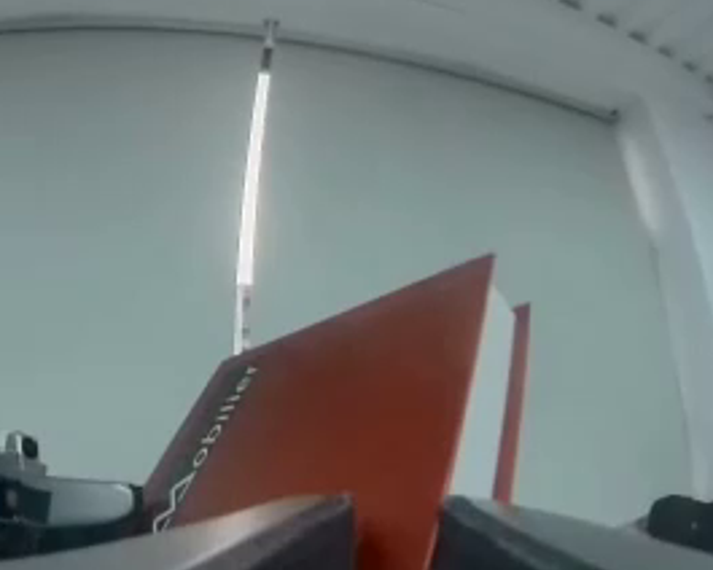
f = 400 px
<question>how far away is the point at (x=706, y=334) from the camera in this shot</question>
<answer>135.6 centimeters</answer>
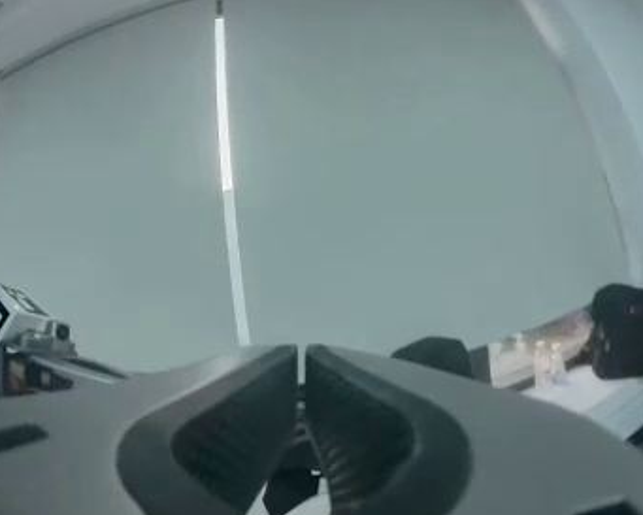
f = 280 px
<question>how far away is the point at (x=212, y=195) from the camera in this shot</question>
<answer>106.4 centimeters</answer>
